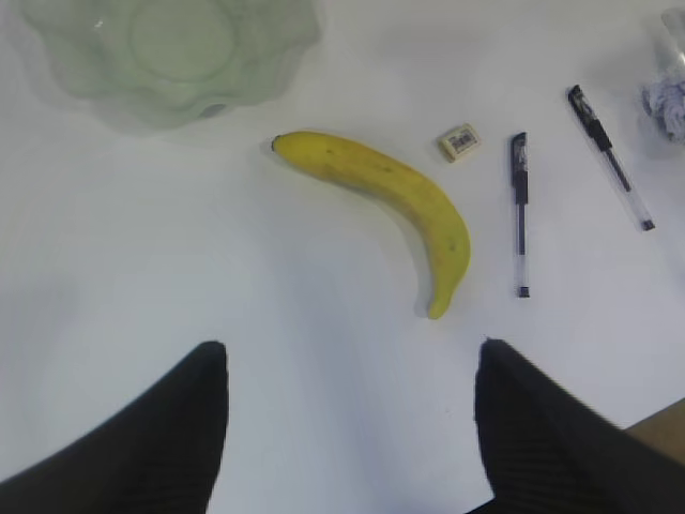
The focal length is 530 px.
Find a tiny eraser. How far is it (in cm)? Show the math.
Position in the image: (458, 141)
Opposite edges: (442, 153), (475, 131)
Size in pixels = √((475 − 442)² + (153 − 131)²) = 40 px
Real size ≈ 3.5 cm
Distance from the camera = focal length × real size ÷ size in pixels = 530 × 3.5 ÷ 40 = 46.4 cm
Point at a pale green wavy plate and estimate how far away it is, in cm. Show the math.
Position in the image: (171, 48)
Opposite edges: (48, 64), (298, 64)
Size in pixels = 298 − 48 = 250 px
Real size ≈ 20.4 cm
Distance from the camera = focal length × real size ÷ size in pixels = 530 × 20.4 ÷ 250 = 43.2 cm
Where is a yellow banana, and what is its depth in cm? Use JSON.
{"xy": [390, 198], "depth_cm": 42.5}
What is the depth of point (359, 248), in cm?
43.6
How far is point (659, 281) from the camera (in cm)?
46.5
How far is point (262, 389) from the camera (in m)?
0.398
